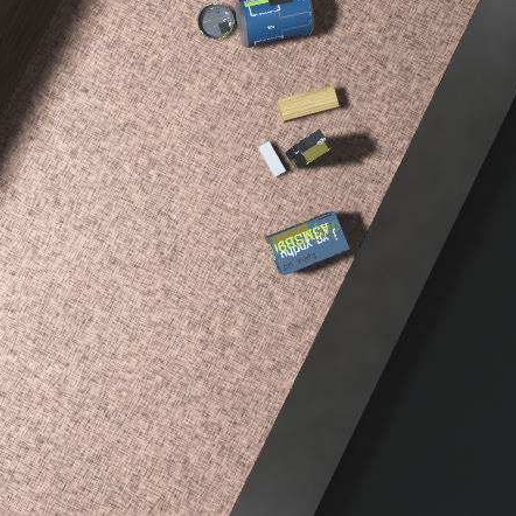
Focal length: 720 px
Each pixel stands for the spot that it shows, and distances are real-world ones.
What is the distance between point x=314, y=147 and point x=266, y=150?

12 centimetres

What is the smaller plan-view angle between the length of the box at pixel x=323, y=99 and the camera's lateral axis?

15°

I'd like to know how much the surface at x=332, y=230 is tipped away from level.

0°

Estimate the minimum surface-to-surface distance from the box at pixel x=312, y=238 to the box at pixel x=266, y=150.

8 centimetres

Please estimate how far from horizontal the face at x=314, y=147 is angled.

0°

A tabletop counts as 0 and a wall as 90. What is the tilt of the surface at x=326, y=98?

0°

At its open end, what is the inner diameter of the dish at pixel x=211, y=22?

6 centimetres

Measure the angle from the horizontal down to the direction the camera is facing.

84°

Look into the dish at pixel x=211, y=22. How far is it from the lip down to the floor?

1 centimetre

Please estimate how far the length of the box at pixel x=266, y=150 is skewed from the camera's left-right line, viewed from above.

61°

